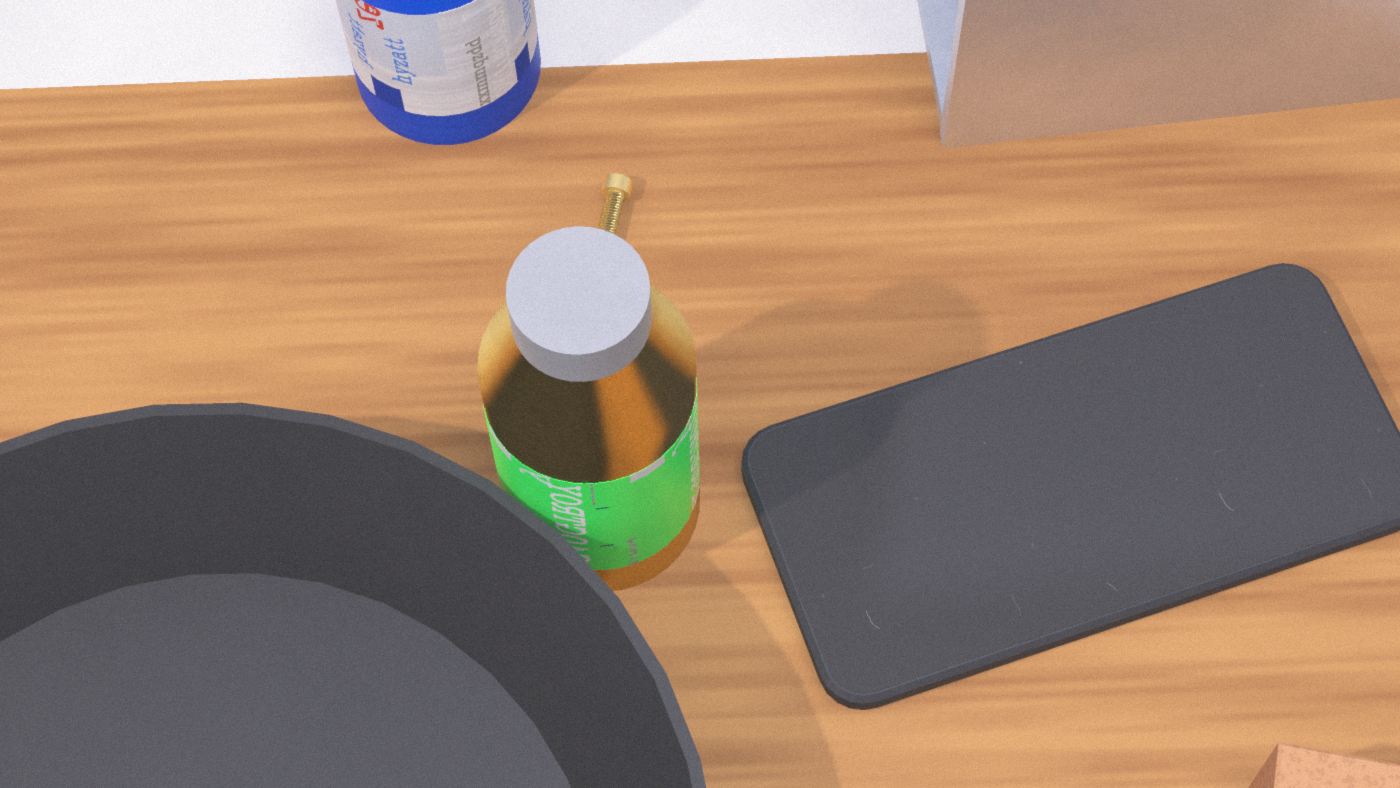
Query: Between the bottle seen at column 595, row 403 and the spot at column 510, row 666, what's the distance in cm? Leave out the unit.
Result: 9.2
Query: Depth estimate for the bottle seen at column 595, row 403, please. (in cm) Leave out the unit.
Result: 52.8
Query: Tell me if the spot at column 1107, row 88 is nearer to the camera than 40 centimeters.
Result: no
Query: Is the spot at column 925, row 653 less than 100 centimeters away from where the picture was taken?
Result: yes
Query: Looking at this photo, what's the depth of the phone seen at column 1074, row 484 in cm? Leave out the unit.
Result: 61.1
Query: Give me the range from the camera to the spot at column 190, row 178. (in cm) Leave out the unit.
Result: 66.0
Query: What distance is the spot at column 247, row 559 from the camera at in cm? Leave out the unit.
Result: 60.6
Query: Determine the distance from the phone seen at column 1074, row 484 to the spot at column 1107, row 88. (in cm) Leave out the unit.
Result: 10.7
